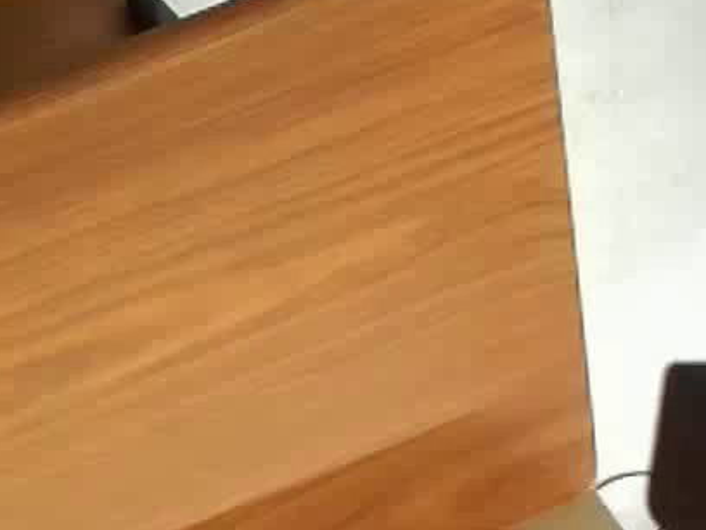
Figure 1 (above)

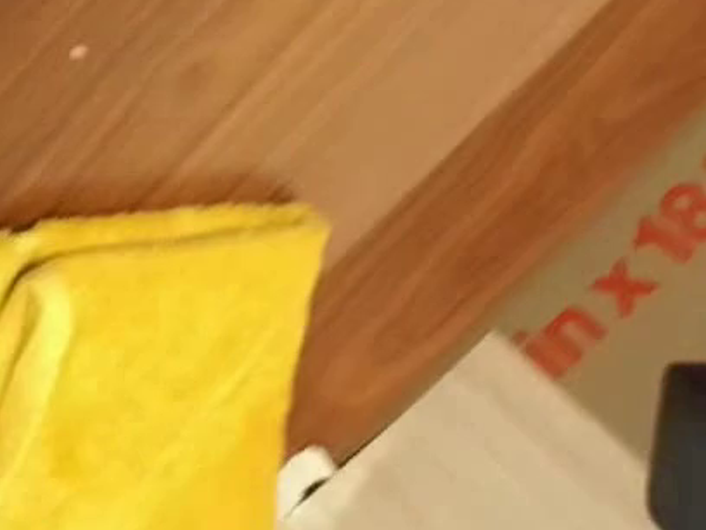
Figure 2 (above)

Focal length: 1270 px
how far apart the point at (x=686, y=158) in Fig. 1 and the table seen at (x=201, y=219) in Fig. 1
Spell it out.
Forty-seven inches.

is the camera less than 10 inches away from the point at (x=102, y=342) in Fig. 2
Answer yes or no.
No.

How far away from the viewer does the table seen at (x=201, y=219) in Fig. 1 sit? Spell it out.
Twenty-three inches.

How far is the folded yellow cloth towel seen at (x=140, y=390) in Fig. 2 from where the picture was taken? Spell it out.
Twenty-one inches.

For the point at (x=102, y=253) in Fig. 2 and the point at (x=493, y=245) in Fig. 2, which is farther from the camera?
The point at (x=493, y=245) in Fig. 2.

